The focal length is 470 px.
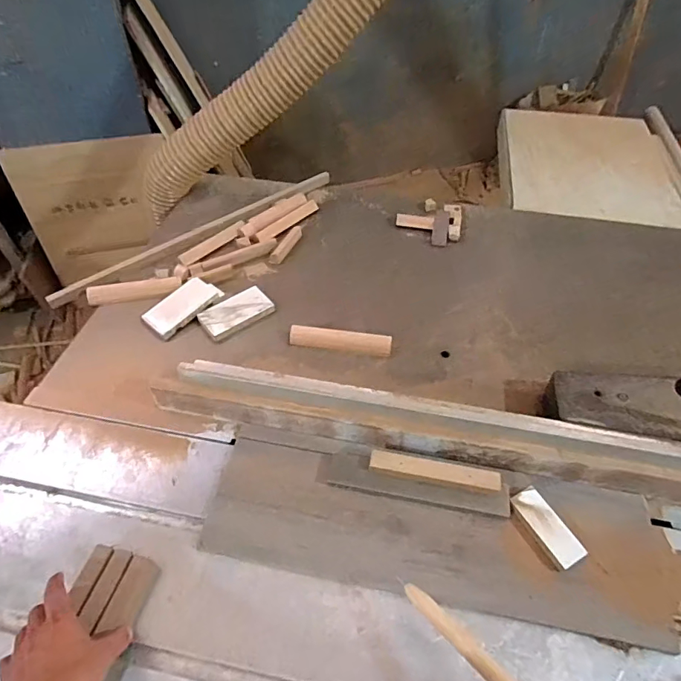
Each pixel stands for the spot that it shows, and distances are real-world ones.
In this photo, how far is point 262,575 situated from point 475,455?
324 millimetres

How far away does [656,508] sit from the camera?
2.119ft

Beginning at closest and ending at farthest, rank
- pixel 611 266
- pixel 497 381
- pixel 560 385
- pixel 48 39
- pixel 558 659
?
1. pixel 558 659
2. pixel 560 385
3. pixel 497 381
4. pixel 611 266
5. pixel 48 39

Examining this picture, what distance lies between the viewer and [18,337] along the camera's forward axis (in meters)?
1.868

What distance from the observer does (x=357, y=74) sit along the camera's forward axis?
2.351 meters

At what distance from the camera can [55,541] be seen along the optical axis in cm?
60.8

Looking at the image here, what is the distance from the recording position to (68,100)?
1.521 metres

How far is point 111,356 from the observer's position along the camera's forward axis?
31.61 inches

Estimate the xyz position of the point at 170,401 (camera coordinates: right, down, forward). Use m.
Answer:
(-0.261, 0.093, 0.719)

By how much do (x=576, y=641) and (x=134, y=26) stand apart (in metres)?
1.997

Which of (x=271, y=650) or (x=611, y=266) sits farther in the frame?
(x=611, y=266)

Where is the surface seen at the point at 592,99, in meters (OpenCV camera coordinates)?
(1.260, -1.204, 2.333)

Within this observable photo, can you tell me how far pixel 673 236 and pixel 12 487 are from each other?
1362 mm

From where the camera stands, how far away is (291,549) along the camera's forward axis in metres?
0.594

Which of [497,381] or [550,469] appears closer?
[550,469]

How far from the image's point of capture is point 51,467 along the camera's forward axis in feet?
2.207

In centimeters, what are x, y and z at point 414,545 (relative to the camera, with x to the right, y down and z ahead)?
(9.5, 26.4, 60.3)

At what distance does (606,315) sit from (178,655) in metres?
0.902

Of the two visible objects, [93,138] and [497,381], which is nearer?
[497,381]

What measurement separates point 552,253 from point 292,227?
1.887 feet

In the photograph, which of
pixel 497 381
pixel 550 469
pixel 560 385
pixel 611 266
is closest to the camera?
pixel 550 469

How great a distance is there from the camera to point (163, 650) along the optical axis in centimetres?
53.6

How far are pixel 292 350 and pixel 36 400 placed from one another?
410 mm
